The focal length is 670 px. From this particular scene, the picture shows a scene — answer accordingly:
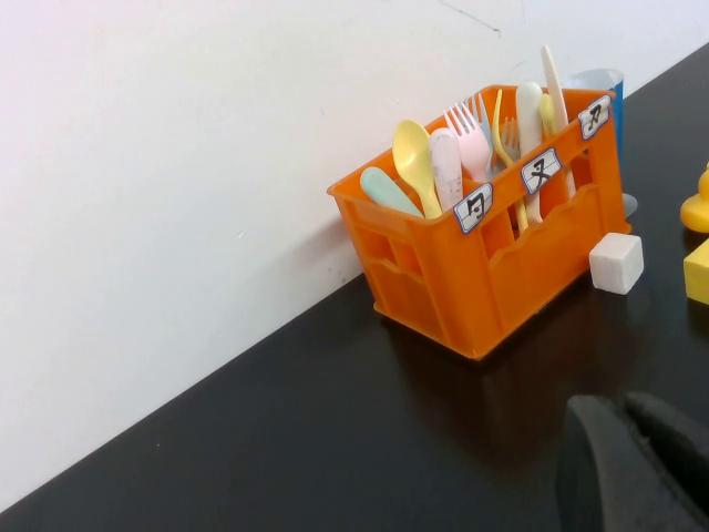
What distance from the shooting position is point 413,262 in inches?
20.29

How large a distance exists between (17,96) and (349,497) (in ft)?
1.222

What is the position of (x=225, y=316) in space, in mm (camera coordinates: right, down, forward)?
(-118, 39, 631)

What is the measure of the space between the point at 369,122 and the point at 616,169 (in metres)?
0.233

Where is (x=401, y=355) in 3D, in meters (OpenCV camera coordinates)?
(0.043, 0.068, 0.562)

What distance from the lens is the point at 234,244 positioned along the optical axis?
61.5 cm

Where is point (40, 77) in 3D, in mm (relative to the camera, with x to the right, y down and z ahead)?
(-228, -146, 496)

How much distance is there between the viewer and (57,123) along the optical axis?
20.09 inches

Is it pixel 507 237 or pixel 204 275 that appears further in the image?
pixel 204 275

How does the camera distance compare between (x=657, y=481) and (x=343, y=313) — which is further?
(x=343, y=313)

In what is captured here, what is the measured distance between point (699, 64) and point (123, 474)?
2.632 feet

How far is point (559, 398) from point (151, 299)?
1.142 feet

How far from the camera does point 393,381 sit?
0.538 metres

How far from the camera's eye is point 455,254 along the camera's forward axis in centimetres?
47.4

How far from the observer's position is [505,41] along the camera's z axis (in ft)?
2.351

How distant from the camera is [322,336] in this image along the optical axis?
626 millimetres

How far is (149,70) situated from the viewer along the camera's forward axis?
535mm

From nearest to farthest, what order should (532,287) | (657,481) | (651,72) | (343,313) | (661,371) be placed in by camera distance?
(657,481) < (661,371) < (532,287) < (343,313) < (651,72)

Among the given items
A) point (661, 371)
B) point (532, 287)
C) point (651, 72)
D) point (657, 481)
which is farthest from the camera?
point (651, 72)

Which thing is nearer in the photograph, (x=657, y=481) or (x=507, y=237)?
(x=657, y=481)

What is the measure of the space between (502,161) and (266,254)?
0.235 m

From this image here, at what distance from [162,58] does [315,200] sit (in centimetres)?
18.8

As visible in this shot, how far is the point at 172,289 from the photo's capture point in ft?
1.956
